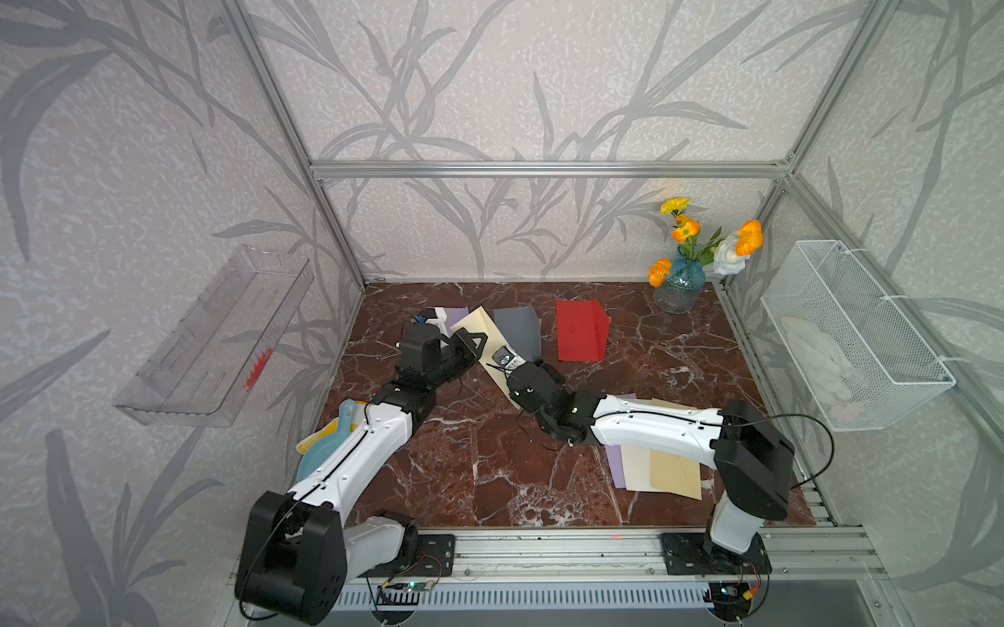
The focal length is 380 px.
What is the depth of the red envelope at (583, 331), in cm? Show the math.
Endpoints: (557, 332), (609, 330)
Real span ~ 14.7 cm
Apparent span = sqrt((609 - 557)**2 + (332 - 330)**2) = 52 px
Distance = focal length * real span / apparent span = 380 * 14.7 / 52 = 107.4 cm
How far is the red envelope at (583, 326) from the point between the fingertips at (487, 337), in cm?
38.8
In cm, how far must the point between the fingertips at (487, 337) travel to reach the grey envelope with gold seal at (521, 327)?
30.2
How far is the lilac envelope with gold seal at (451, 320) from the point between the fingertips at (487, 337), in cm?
8.7
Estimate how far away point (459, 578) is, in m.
0.735
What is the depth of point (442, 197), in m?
1.050
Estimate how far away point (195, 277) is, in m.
0.660
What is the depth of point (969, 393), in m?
0.568
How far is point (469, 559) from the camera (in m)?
0.762
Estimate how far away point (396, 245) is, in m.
1.169
